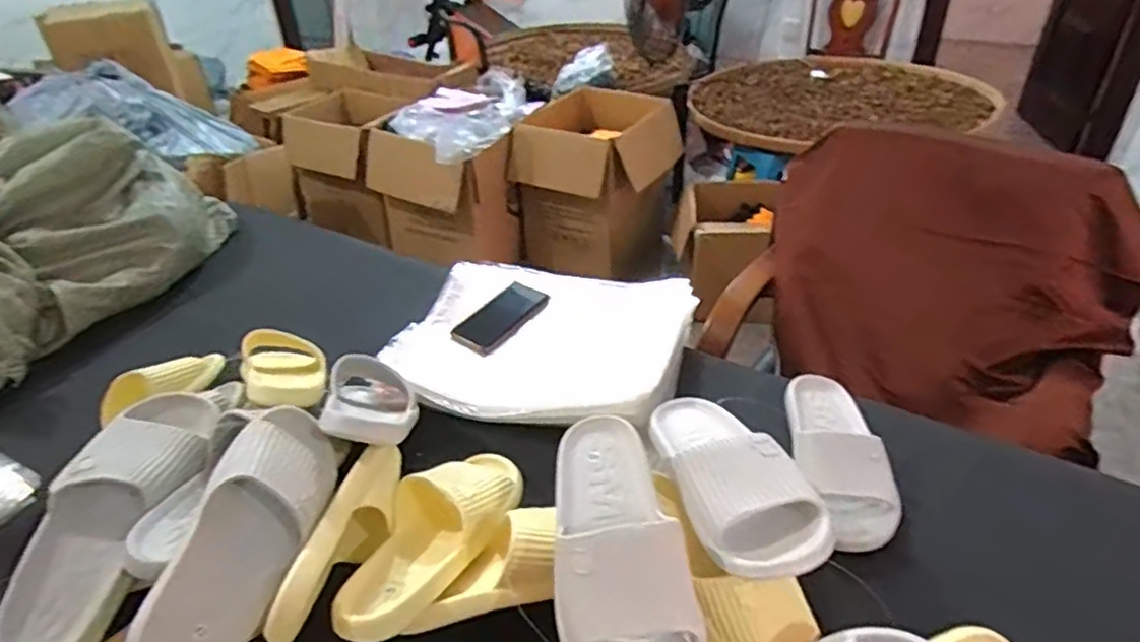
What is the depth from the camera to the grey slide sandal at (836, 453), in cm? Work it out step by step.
Opposite edges: (803, 374), (882, 546)
Actual size across the line of sight ≈ 22.5 cm
Size in the image = √((882 − 803)² + (546 − 374)²) = 189 px
Focal length ≈ 680 px
Depth = focal length × actual size / size in the image = 680 × 22.5 / 189 = 81.0 cm
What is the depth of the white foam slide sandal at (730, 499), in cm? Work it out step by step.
Opposite edges: (672, 400), (803, 574)
Actual size across the line of sight ≈ 21.3 cm
Size in the image = √((803 − 672)² + (574 − 400)²) = 218 px
Depth = focal length × actual size / size in the image = 680 × 21.3 / 218 = 66.4 cm
